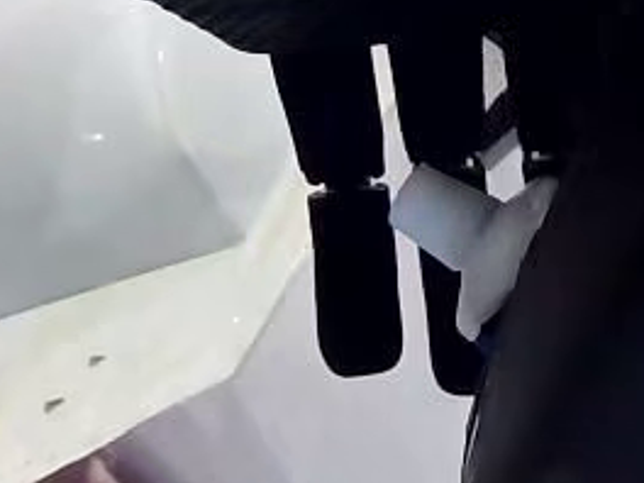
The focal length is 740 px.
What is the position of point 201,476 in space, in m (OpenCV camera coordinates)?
(-0.111, 0.229, 0.772)

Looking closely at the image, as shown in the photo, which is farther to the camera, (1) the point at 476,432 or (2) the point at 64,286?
(2) the point at 64,286

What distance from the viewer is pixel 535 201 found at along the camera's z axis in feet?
0.379

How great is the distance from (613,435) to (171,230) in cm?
47.3

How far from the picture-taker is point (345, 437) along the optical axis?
0.683 m

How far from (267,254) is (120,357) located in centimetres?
16.0

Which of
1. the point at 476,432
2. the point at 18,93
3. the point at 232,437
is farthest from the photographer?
the point at 232,437

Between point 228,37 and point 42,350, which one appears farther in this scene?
point 42,350

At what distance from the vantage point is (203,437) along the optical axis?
0.763 metres

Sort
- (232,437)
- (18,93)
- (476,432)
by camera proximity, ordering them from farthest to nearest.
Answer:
(232,437)
(18,93)
(476,432)

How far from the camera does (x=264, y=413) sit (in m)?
0.723

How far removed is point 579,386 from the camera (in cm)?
6.3

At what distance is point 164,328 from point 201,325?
5.9 cm

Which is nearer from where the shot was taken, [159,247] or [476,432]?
[476,432]

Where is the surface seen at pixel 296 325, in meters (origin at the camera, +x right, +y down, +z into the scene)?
(-0.020, 0.076, 0.689)

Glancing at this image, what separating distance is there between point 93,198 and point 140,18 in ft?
0.461

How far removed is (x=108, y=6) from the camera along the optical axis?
523 millimetres

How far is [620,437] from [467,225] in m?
0.067

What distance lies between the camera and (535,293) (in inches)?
2.54

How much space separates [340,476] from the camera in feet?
2.271

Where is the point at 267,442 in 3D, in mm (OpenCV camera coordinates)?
(-47, 189, 727)

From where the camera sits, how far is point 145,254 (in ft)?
1.661

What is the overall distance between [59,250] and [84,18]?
0.153 m
